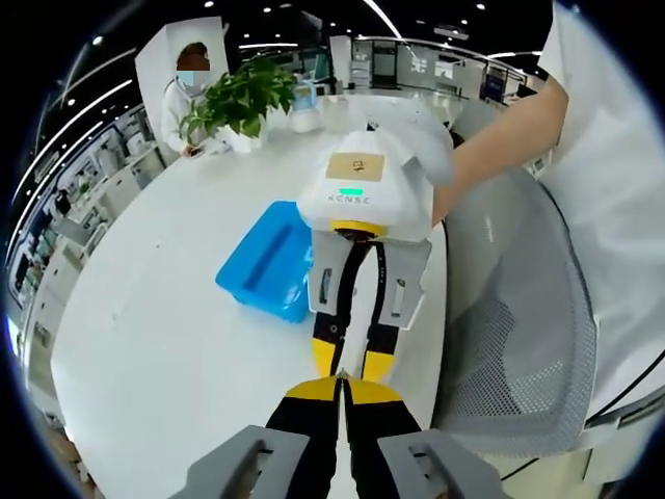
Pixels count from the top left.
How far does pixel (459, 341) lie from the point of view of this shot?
~25.0 centimeters
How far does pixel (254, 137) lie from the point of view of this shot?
~55.4 centimeters
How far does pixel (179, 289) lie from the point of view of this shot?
~30.4 centimeters
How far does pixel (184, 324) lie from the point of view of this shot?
~26.5 centimeters
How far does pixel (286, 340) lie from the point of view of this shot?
~25.4 centimeters
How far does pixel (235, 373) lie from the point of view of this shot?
~22.7 centimeters
